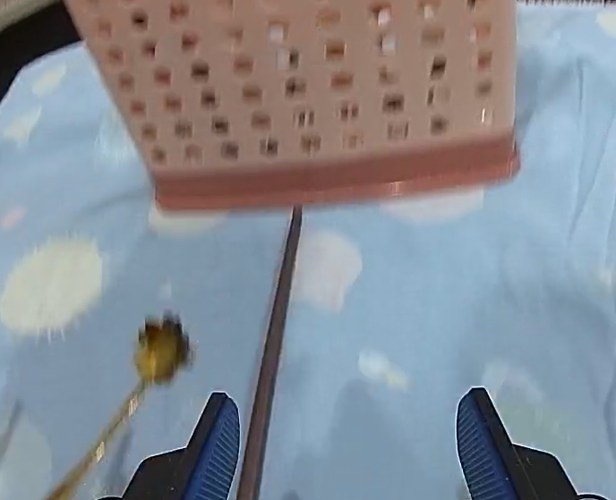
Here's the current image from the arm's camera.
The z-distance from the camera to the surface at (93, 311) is 244 millimetres.
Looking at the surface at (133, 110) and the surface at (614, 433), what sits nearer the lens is the surface at (614, 433).
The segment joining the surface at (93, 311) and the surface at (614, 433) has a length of 221 millimetres.
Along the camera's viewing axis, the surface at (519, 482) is 82 millimetres out.
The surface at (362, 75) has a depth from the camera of 212 millimetres.
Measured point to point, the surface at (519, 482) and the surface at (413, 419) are 96 millimetres apart.
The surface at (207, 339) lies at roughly 219 millimetres from the camera.
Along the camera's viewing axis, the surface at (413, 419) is 177 millimetres out.
